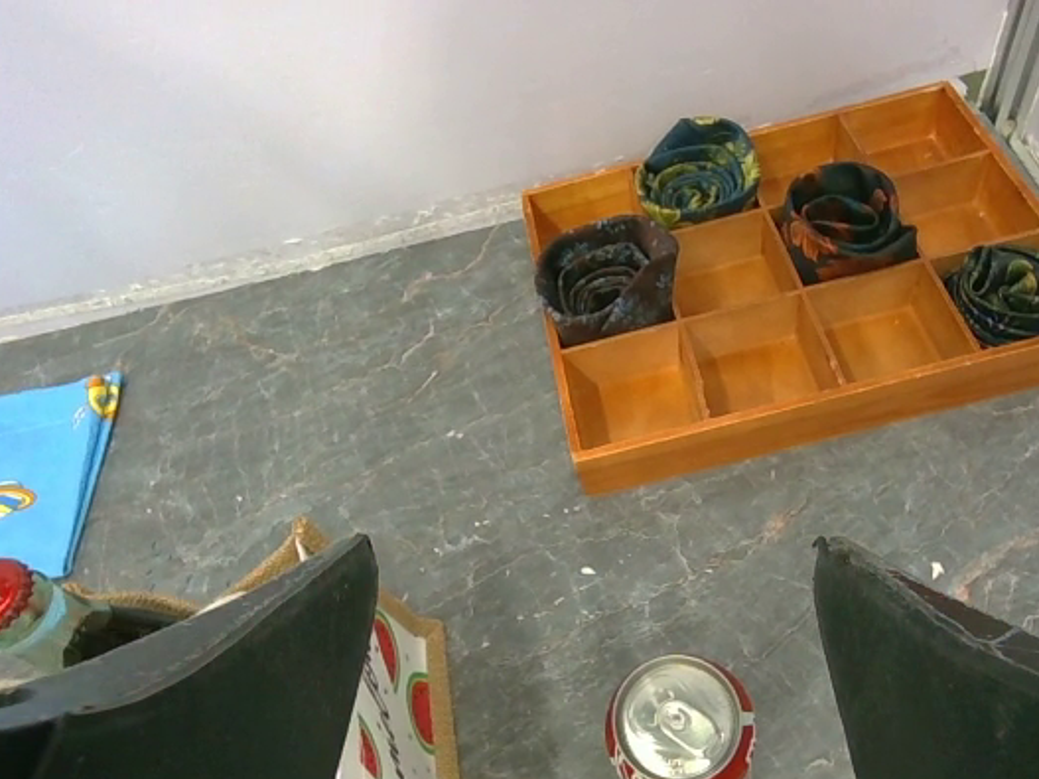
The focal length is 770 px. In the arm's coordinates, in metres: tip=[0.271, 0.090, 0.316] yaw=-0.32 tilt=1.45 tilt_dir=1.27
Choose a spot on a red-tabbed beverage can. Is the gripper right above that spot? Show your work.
Red-tabbed beverage can: pixel (683, 714)
Going straight down, the gripper lands at: (683, 767)
Gap right in the image ≈ 0.002 m
Gap up in the image ≈ 0.021 m
Image right, in the arm's axes = (cos(yaw), sin(yaw)) = (cos(-0.32), sin(-0.32)) = (0.949, -0.315)
Image up, in the arm's axes = (-sin(yaw), cos(yaw)) = (0.315, 0.949)
Move = gap right · image right + gap up · image up = 0.002 · (0.949, -0.315) + 0.021 · (0.315, 0.949) = (0.009, 0.019) m
Goal = tip + move = (0.271, 0.090) + (0.009, 0.019) = (0.280, 0.109) m
Length of the move = √(0.009² + 0.019²) = 0.021 m
Lined up (within 0.02 m)? 0.021 ≥ 0.02, so no
